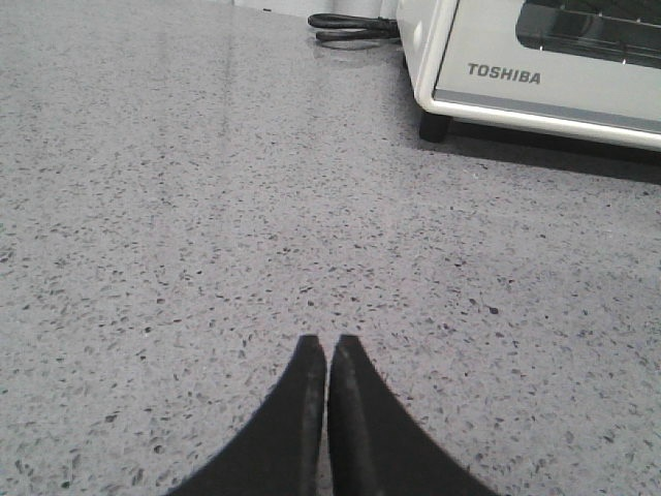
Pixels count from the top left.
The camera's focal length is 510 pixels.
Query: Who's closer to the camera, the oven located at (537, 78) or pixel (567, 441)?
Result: pixel (567, 441)
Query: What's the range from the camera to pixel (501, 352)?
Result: 184 mm
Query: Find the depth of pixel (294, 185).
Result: 265 mm
